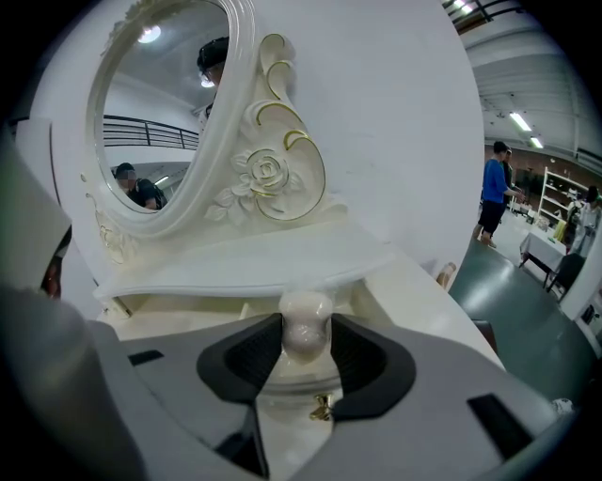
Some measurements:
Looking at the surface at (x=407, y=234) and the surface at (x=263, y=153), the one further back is the surface at (x=407, y=234).
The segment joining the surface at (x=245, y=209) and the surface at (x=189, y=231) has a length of 13.1 cm.
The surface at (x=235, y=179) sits 19.6 cm from the camera.
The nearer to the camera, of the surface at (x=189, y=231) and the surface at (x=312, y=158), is the surface at (x=312, y=158).
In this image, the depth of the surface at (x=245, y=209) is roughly 21.8 cm.
